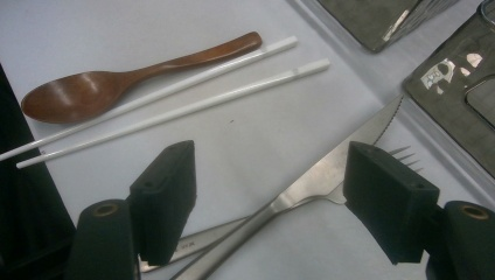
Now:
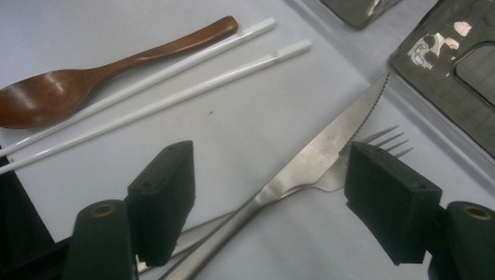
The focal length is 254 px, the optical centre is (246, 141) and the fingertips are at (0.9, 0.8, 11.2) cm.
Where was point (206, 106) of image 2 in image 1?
[227, 115]
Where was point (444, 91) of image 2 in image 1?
[454, 117]
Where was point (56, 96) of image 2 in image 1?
[89, 95]
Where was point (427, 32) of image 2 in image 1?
[441, 60]
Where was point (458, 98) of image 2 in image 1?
[467, 124]
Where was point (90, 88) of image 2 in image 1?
[121, 89]
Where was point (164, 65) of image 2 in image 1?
[190, 74]
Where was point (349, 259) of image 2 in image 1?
[356, 270]
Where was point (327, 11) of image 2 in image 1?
[346, 33]
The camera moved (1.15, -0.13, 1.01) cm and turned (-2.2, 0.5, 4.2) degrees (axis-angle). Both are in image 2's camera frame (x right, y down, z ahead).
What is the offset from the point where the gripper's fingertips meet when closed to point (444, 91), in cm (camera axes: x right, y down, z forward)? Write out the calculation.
Match in image 1: (454, 117)
Lens distortion: small
Without the rotation = (454, 117) rotated by (2.2, -0.5, -4.2) degrees = (449, 92)
Disparity in x = 449 - 444 = 5 px, too small to triangulate
Depth ≈ 17.3 cm
Right of the camera = (x - centre x) × depth / focal length = (444 - 246) × 17.3 / 254 = 13.5 cm
Down from the camera = (y - centre y) × depth / focal length = (91 - 141) × 17.3 / 254 = -3.4 cm
Offset = (right, down, depth) - fingertips = (13.5, -3.4, 17.3) - (0.9, 0.8, 11.2) = (12.6, -4.2, 6.1) cm
Between the fingers? no
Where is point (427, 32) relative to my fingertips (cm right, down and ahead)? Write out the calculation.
Match in image 1: (441, 60)
Lens distortion: small
Without the rotation = (441, 60) rotated by (2.2, -0.5, -4.2) degrees = (433, 36)
Disparity in x = 433 - 427 = 6 px, too small to triangulate
Depth ≈ 15.9 cm
Right of the camera ≈ 11.5 cm
Down from the camera ≈ -6.9 cm
Offset = (right, down, depth) - fingertips = (11.5, -6.9, 15.9) - (0.9, 0.8, 11.2) = (10.6, -7.7, 4.7) cm
Between the fingers? no
